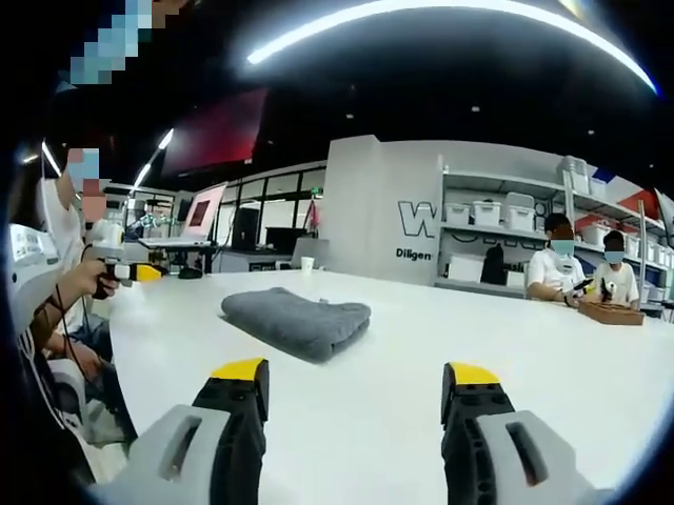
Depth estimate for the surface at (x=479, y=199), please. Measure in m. 2.60 meters
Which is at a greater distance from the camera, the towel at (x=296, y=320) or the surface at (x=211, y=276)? The surface at (x=211, y=276)
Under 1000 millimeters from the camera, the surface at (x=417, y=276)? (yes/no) No
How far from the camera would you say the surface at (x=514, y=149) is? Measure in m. 2.36 meters
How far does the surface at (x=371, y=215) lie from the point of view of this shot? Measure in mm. 3291 millimeters
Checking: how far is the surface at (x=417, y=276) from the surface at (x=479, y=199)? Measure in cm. 146 centimeters
